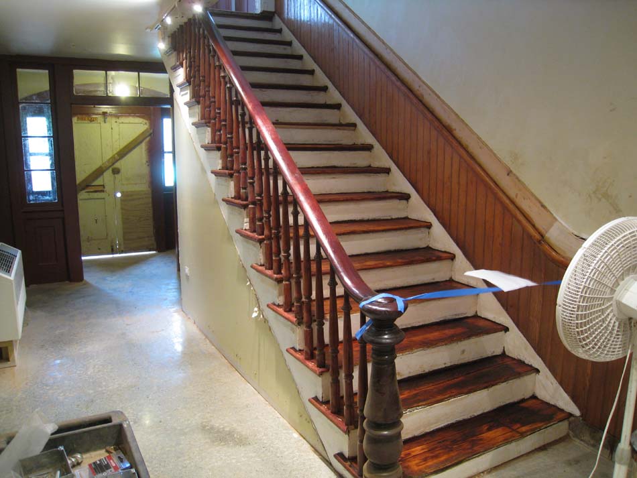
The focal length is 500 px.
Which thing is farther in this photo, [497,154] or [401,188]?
[401,188]

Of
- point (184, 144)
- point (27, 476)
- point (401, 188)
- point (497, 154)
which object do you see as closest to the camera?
point (27, 476)

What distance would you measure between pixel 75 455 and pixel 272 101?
2.84 metres

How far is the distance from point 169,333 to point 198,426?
162 cm

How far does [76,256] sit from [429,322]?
15.8 feet

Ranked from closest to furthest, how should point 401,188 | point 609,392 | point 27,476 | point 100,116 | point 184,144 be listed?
point 27,476 < point 609,392 < point 401,188 < point 184,144 < point 100,116

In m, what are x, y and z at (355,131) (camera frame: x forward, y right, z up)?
(3.88, 0.28, 0.84)

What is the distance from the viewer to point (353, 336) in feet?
8.44

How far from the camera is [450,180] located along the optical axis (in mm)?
3002

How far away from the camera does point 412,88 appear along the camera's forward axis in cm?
330

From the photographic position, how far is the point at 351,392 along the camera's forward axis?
2045 millimetres

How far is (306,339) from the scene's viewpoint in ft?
7.69

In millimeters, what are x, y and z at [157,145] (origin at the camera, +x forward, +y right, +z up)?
(7895, -2542, 1475)

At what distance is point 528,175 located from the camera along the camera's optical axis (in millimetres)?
2562

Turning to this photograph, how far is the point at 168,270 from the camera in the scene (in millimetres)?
6668

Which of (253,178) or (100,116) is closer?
(253,178)

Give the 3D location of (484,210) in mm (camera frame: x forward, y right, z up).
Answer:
(2770, 922, 160)

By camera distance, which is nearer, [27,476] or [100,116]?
[27,476]

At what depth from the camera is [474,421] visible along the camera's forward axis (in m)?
2.36

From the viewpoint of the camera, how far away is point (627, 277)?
1.46 meters

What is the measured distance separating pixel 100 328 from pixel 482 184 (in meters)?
3.40

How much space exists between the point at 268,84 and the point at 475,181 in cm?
199

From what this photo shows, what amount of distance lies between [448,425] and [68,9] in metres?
3.91
